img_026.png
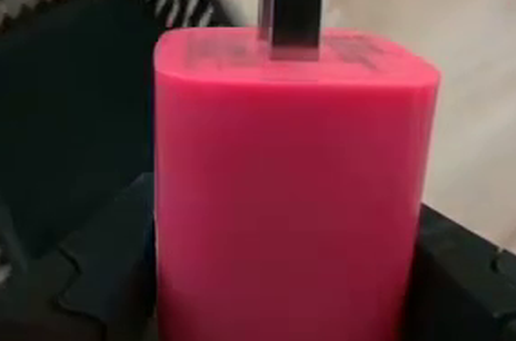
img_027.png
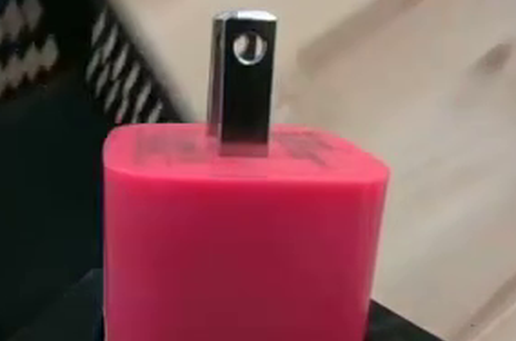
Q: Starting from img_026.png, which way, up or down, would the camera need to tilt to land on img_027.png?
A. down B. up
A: B. up
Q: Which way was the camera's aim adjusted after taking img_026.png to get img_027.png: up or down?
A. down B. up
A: B. up
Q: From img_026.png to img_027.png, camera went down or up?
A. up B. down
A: A. up
